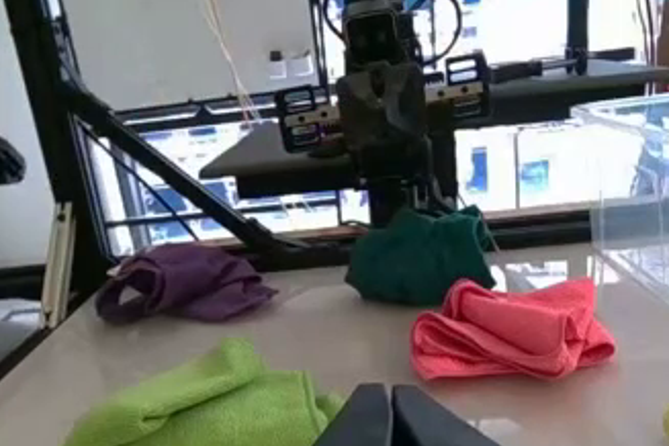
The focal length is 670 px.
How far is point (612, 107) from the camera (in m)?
0.658
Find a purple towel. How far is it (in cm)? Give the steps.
Location: (193, 283)
Edge pixels: (104, 284), (260, 281)
Size in the image = √((260 - 104)² + (284 - 281)²) = 156 px
True size ≈ 15.2 cm
Depth = focal length × true size / size in the image = 670 × 15.2 / 156 = 65.3 cm
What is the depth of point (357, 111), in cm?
52.7
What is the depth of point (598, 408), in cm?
42.7
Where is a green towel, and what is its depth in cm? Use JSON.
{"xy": [221, 420], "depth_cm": 39.2}
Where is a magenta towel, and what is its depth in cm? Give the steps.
Location: (530, 334)
Edge pixels: (411, 331), (604, 327)
Size in the image = √((604 - 411)² + (331 - 327)²) = 193 px
True size ≈ 13.6 cm
Depth = focal length × true size / size in the image = 670 × 13.6 / 193 = 47.2 cm
